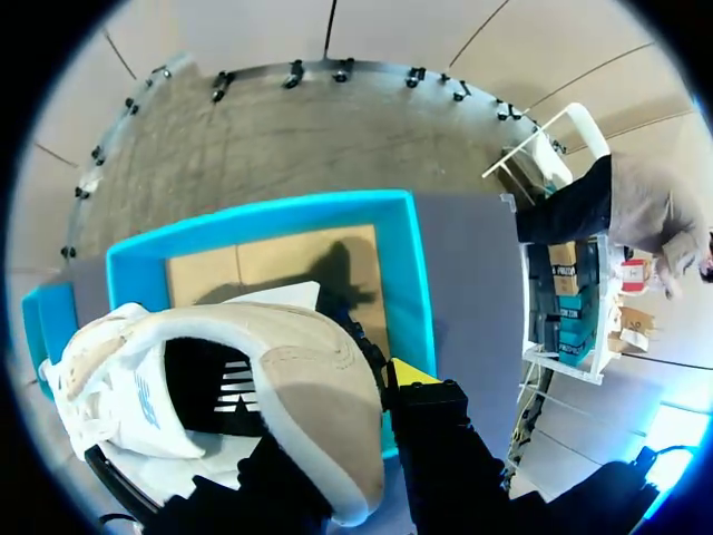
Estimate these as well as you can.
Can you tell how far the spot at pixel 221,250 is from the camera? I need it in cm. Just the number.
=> 29.7
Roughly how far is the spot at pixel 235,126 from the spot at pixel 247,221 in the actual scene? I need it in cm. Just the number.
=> 127.3
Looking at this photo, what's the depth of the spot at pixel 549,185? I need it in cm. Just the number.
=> 142.5
